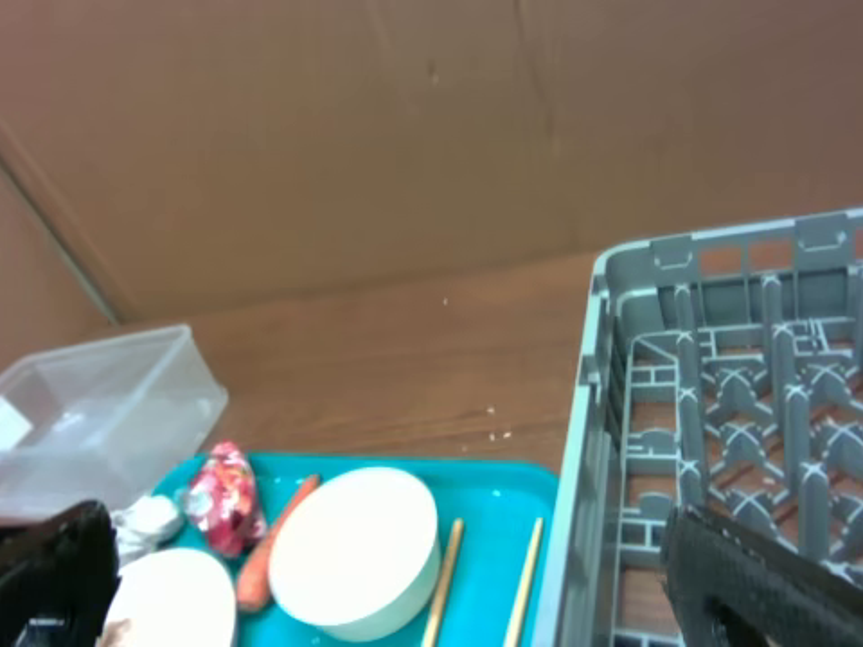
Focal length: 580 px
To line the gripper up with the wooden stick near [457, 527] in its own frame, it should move 0.05 m to the right and 0.24 m down.
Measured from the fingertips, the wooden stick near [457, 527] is 0.34 m away.
